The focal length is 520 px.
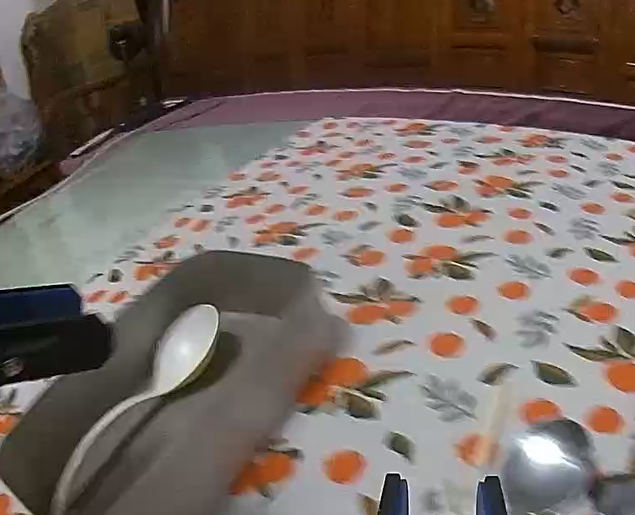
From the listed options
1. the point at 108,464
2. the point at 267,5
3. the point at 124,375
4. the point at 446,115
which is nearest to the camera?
the point at 108,464

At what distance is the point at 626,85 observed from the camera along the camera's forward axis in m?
1.010

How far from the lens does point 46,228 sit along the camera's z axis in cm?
74.7

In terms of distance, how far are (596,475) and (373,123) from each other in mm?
602

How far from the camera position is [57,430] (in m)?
0.285

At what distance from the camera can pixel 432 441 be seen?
0.248 meters

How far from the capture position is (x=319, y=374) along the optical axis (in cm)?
31.1

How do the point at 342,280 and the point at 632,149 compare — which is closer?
the point at 342,280

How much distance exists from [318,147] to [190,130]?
404 mm

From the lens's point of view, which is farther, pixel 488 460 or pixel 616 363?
pixel 616 363

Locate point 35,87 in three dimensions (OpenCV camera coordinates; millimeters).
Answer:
(-1226, -768, 1918)

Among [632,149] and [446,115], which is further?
[446,115]

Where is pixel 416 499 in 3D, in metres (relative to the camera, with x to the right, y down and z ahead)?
(0.043, 0.112, 0.221)

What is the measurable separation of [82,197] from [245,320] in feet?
1.926

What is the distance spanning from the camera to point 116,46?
5.657 ft

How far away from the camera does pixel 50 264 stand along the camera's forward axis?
617mm

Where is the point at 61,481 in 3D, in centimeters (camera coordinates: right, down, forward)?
(-16.8, 12.6, 27.7)

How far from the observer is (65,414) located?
29.1 centimetres

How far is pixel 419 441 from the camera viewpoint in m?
0.250

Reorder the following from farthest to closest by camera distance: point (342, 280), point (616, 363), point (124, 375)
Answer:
1. point (342, 280)
2. point (124, 375)
3. point (616, 363)

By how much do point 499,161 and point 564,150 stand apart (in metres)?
0.080

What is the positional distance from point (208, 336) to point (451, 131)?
0.446 metres

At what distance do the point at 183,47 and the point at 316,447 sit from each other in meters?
1.991
